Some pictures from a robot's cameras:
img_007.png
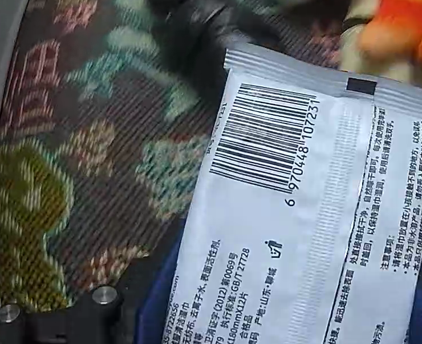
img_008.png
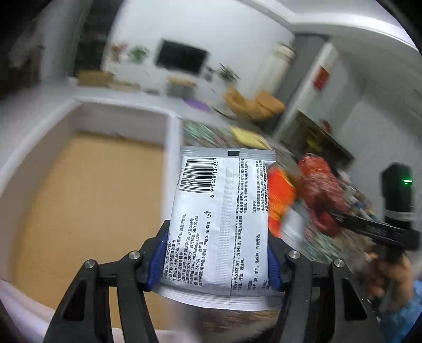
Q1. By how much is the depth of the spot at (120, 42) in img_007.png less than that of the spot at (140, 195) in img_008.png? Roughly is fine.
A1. 5 in

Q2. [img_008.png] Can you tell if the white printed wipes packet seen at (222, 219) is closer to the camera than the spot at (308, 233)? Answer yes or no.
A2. yes

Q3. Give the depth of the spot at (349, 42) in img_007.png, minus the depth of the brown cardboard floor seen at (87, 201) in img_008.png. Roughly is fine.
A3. -3 in

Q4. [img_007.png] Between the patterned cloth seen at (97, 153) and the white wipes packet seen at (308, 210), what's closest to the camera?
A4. the white wipes packet

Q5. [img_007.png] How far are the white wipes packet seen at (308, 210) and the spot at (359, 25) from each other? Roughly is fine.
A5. about 5 in

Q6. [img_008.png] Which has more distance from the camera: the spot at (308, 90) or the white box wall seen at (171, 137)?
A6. the spot at (308, 90)

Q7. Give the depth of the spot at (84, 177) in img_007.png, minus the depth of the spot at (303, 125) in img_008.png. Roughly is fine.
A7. -81 in

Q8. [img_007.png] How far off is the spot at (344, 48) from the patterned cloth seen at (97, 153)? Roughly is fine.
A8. about 5 in

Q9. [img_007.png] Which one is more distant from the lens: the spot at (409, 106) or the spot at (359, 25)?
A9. the spot at (359, 25)

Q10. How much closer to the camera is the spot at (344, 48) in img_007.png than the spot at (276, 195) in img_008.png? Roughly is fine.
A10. 9 in

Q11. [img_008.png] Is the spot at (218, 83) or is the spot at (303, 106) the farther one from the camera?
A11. the spot at (218, 83)

